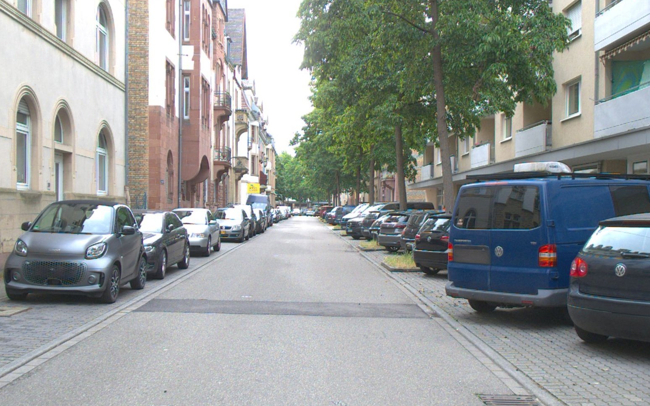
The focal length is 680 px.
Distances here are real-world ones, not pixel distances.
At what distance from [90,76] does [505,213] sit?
13706mm

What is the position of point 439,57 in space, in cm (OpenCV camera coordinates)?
(320, -387, 1904)

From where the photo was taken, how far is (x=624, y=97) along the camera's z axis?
68.3 ft

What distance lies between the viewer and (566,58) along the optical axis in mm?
26300

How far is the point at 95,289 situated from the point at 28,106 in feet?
22.9

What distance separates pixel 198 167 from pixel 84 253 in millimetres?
23070

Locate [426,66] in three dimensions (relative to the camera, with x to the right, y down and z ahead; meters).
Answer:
(3.25, -4.16, 21.85)

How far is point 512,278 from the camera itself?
9.10 meters

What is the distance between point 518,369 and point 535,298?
2.08 meters

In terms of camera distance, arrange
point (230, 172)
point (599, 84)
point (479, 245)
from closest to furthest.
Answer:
point (479, 245), point (599, 84), point (230, 172)

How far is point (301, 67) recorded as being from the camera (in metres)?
17.9

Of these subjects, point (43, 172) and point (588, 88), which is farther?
point (588, 88)

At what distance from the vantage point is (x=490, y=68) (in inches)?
665

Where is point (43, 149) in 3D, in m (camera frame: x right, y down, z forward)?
(-6.64, -1.20, 15.84)

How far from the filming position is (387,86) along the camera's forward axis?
86.3 feet

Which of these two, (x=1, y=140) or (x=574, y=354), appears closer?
(x=574, y=354)

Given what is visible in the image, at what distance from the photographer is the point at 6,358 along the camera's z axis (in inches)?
261

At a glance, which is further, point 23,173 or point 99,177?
point 99,177

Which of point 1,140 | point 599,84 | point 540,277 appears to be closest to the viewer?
point 540,277

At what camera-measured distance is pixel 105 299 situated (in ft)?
34.1

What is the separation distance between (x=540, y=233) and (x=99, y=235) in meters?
6.56

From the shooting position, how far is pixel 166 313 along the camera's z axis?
9615 millimetres

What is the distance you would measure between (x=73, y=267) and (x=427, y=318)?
17.7 feet
